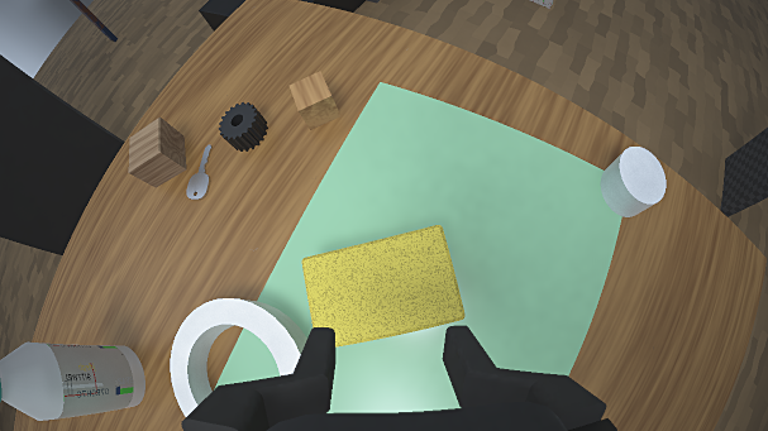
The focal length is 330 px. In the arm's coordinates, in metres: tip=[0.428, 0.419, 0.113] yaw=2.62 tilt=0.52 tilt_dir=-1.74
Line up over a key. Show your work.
Key: pixel (200, 178)
Where the gripper would land: (406, 332)
Gap right in the image ≈ -0.174 m
Gap up in the image ≈ 0.119 m
Image right, in the arm's axes = (cos(yaw), sin(yaw)) = (cos(2.62), sin(2.62)) = (-0.867, 0.498)
Image up, in the arm's axes = (-sin(yaw), cos(yaw)) = (-0.498, -0.867)
Move = gap right × image right + gap up × image up = -0.174 × (-0.867, 0.498) + 0.119 × (-0.498, -0.867) = (0.092, -0.190) m
New position = tip + move = (0.428, 0.419) + (0.092, -0.190) = (0.520, 0.229) m
Length of the move = √(0.092² + (-0.190)²) = 0.211 m
Lined up before the move (within 0.02 m)? 0.211 ≥ 0.02, so no
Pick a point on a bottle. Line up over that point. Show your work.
Bottle: pixel (63, 379)
Where the gripper would land: (406, 332)
Gap right in the image ≈ -0.226 m
Gap up in the image ≈ -0.057 m
Image right, in the arm's axes = (cos(yaw), sin(yaw)) = (cos(2.62), sin(2.62)) = (-0.867, 0.498)
Image up, in the arm's axes = (-sin(yaw), cos(yaw)) = (-0.498, -0.867)
Move = gap right × image right + gap up × image up = -0.226 × (-0.867, 0.498) + (-0.057) × (-0.498, -0.867) = (0.224, -0.063) m
New position = tip + move = (0.428, 0.419) + (0.224, -0.063) = (0.652, 0.356) m
Length of the move = √(0.224² + (-0.063)²) = 0.233 m
Lined up before the move (within 0.02 m)? 0.233 ≥ 0.02, so no
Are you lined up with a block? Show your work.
Block: pixel (314, 100)
Where the gripper would land: (406, 332)
Gap right in the image ≈ -0.060 m
Gap up in the image ≈ 0.161 m
Image right, in the arm's axes = (cos(yaw), sin(yaw)) = (cos(2.62), sin(2.62)) = (-0.867, 0.498)
Image up, in the arm's axes = (-sin(yaw), cos(yaw)) = (-0.498, -0.867)
Move = gap right × image right + gap up × image up = -0.060 × (-0.867, 0.498) + 0.161 × (-0.498, -0.867) = (-0.028, -0.169) m
New position = tip + move = (0.428, 0.419) + (-0.028, -0.169) = (0.400, 0.250) m
Length of the move = √((-0.028)² + (-0.169)²) = 0.171 m
Lined up (within 0.02 m)? 0.171 ≥ 0.02, so no
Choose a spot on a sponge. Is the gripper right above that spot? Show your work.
Sponge: pixel (384, 287)
Where the gripper would land: (406, 332)
Gap right in the image ≈ -0.010 m
Gap up in the image ≈ 0.027 m
Image right, in the arm's axes = (cos(yaw), sin(yaw)) = (cos(2.62), sin(2.62)) = (-0.867, 0.498)
Image up, in the arm's axes = (-sin(yaw), cos(yaw)) = (-0.498, -0.867)
Move = gap right × image right + gap up × image up = -0.010 × (-0.867, 0.498) + 0.027 × (-0.498, -0.867) = (-0.005, -0.028) m
New position = tip + move = (0.428, 0.419) + (-0.005, -0.028) = (0.423, 0.391) m
Length of the move = √((-0.005)² + (-0.028)²) = 0.028 m
Lined up (within 0.02 m)? 0.028 ≥ 0.02, so no
